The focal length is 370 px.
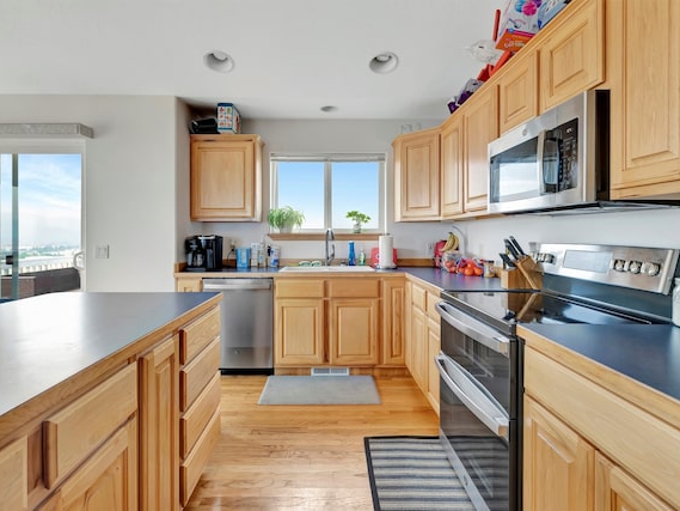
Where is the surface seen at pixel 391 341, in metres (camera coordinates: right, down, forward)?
(0.42, 0.72, 3.06)

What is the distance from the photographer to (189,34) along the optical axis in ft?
8.15

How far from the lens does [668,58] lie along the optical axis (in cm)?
104

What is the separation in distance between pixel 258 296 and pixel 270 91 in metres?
1.71

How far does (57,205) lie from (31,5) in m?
1.45

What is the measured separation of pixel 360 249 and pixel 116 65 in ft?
8.28

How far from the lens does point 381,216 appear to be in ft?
12.2

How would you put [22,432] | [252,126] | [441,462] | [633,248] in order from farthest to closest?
1. [252,126]
2. [441,462]
3. [633,248]
4. [22,432]

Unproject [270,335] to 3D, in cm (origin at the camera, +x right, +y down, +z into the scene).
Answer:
(-59, 67, 305)

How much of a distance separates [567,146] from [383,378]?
2.21 meters

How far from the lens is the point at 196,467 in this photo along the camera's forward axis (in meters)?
1.53

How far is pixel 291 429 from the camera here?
221 centimetres

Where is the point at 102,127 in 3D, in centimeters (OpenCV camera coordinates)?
(-196, -105, 293)

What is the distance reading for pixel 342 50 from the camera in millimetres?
2644

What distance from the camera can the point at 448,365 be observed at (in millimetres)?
1798

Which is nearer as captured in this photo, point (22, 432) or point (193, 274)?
point (22, 432)

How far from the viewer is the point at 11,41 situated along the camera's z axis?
2489 millimetres

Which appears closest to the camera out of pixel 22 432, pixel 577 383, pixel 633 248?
pixel 22 432

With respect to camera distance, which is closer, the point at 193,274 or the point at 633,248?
the point at 633,248

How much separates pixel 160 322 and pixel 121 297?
2.09ft

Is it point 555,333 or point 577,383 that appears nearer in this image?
point 577,383

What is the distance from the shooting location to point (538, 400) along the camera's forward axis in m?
1.12

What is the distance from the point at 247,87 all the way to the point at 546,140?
2325mm
